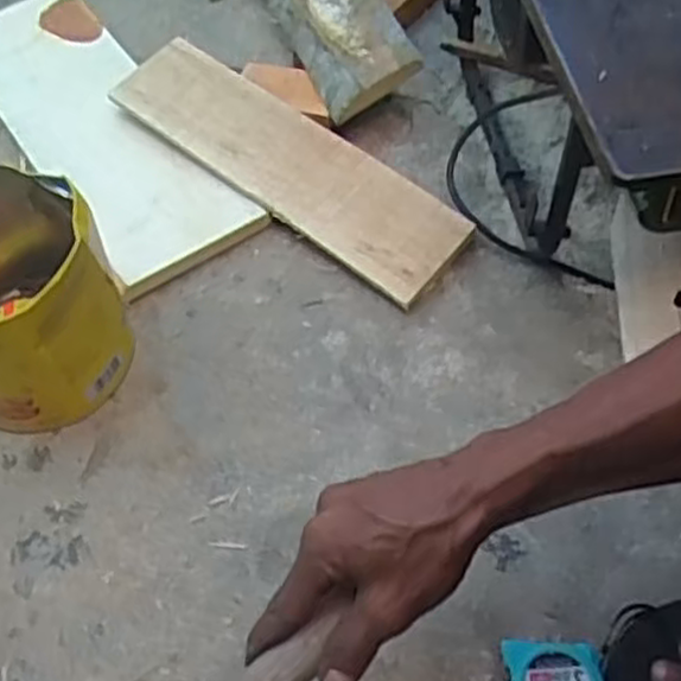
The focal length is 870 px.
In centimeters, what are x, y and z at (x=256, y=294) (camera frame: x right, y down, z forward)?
(-7.3, -4.0, 75.6)

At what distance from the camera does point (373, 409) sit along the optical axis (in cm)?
69.3

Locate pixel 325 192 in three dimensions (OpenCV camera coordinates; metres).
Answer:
(-0.013, -0.132, 0.772)

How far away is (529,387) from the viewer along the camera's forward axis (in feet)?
2.295

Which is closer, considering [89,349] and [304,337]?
[89,349]

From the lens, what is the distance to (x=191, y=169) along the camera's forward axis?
0.796m

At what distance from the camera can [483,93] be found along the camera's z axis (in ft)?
2.793

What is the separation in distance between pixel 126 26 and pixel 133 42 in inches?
0.80

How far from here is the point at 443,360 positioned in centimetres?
71.4

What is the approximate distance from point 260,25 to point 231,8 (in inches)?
2.44

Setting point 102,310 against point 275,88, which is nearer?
point 102,310

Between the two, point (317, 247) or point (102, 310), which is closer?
point (102, 310)

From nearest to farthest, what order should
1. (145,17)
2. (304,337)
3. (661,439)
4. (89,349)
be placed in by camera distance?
(661,439), (89,349), (304,337), (145,17)

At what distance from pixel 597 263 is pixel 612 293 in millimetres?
36

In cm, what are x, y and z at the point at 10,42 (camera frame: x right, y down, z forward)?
(-35.7, -32.2, 90.8)

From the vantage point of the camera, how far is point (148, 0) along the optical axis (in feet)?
3.178

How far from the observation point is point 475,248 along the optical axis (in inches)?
30.07

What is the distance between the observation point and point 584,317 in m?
0.726

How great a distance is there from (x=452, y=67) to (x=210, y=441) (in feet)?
1.493

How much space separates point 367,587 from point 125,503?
0.279 metres

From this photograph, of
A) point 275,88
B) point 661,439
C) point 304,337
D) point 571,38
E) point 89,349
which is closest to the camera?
point 661,439

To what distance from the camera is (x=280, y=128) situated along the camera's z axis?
2.634ft

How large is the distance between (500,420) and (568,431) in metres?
0.258
